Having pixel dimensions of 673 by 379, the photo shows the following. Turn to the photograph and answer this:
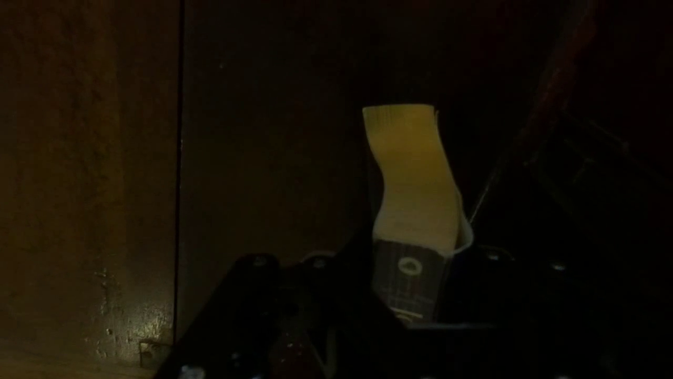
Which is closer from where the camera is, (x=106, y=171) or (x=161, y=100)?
(x=161, y=100)

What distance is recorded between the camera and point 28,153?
0.870 ft

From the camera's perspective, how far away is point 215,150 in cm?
26.7

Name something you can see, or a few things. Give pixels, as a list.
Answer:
- book (413, 184)

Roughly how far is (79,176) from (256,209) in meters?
0.126

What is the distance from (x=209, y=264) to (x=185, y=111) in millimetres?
132

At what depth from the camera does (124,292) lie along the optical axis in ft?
1.100

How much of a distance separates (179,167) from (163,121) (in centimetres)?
3.5

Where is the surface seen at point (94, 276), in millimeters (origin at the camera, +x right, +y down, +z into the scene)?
(-205, 71, 324)

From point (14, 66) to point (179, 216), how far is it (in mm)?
135

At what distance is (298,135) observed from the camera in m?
0.263

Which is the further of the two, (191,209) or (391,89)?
(191,209)

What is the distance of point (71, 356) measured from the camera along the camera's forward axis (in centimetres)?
37.8

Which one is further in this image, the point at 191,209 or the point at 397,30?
the point at 191,209

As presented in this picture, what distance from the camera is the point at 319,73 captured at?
0.795 feet

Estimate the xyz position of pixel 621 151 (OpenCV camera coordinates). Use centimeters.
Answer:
(14.7, -2.1, 20.0)

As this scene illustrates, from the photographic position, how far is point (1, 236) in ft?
0.990

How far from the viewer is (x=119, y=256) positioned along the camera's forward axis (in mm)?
314
